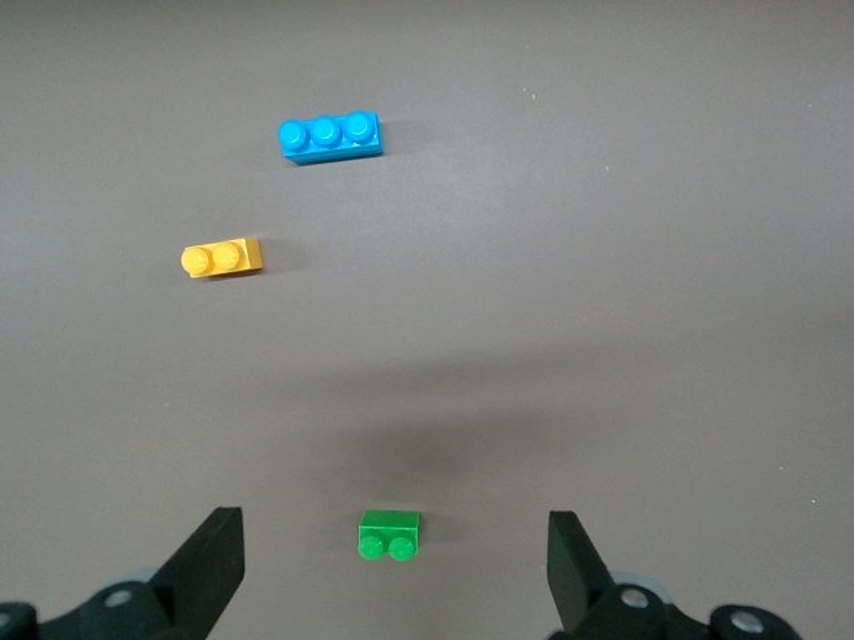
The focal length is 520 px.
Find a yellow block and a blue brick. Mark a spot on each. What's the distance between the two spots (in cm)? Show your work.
Yellow block: at (230, 256), depth ≈ 49.9 cm
Blue brick: at (324, 139), depth ≈ 47.9 cm
Offset in the image plane ≈ 14.3 cm
Depth offset = 49.9 - 47.9 = 2.0 cm
Distance = √(offset in the image plane² + depth offset²) = √(14.3² + 2.0²) = 14.4 cm
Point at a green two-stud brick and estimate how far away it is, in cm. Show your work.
Position in the image: (387, 532)
Edges: (359, 534), (417, 536)
Apparent span = √((417 - 359)² + (536 - 534)²) = 58 px
Real span ≈ 6.1 cm
Depth = focal length · real span / apparent span = 520 · 6.1 / 58 = 54.7 cm
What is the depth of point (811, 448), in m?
0.557
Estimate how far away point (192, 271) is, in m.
0.503
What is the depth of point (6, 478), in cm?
58.6
